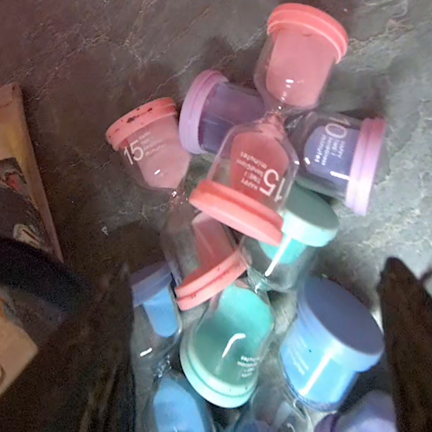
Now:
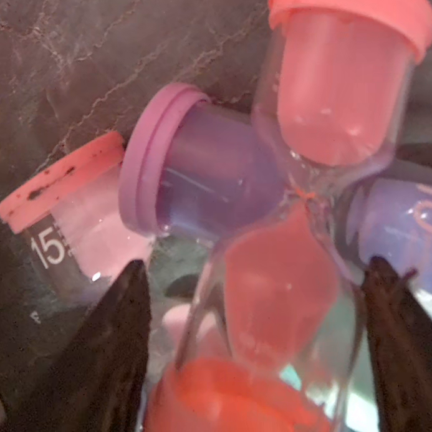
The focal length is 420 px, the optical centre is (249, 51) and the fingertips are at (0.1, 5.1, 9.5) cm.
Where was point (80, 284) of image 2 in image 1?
[150, 176]
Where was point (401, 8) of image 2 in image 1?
[331, 29]
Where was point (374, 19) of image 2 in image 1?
[319, 34]
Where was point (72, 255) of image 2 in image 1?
[148, 156]
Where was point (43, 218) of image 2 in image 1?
[133, 134]
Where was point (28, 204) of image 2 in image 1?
[126, 125]
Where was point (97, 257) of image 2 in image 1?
[161, 162]
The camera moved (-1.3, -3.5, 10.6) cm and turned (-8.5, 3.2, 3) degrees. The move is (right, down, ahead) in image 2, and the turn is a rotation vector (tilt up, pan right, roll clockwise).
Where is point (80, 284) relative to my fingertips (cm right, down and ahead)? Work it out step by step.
Match in image 1: (150, 176)
Lens distortion: small
Without the rotation = (150, 176) rotated by (8.5, -3.2, -3) degrees = (134, 117)
Shift in y = 117 - 284 = -167 px
Pixels from centre = 117 - 51 = 66 px
Depth = (focal length * move down - pixels from centre * move ahead) / shift = (420 * (-3.5) - 66 * 10.6) / (-167) = (-1470 - 699.6) / (-167) = -2169.6 / (-167) = 13.0 cm
Right of the camera ≈ -5.2 cm
Down from the camera ≈ 6.7 cm
Offset = (right, down, depth) - fingertips = (-5.2, 6.7, 13.0) - (0.1, 5.1, 9.5) = (-5.3, 1.6, 3.5) cm
Is that point where the fingertips would close? no
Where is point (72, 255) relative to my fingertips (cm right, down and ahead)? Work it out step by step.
Match in image 1: (148, 156)
Lens distortion: small
Without the rotation = (148, 156) rotated by (8.5, -3.2, -3) degrees = (130, 98)
Shift in y = 98 - 255 = -157 px
Pixels from centre = 98 - 51 = 47 px
Depth = (focal length * move down - pixels from centre * move ahead) / shift = (420 * (-3.5) - 47 * 10.6) / (-157) = (-1470 - 498.2) / (-157) = -1968.2 / (-157) = 12.5 cm
Right of the camera ≈ -5.3 cm
Down from the camera ≈ 5.7 cm
Offset = (right, down, depth) - fingertips = (-5.3, 5.7, 12.5) - (0.1, 5.1, 9.5) = (-5.4, 0.6, 3.0) cm
Is that point where the fingertips would close? no
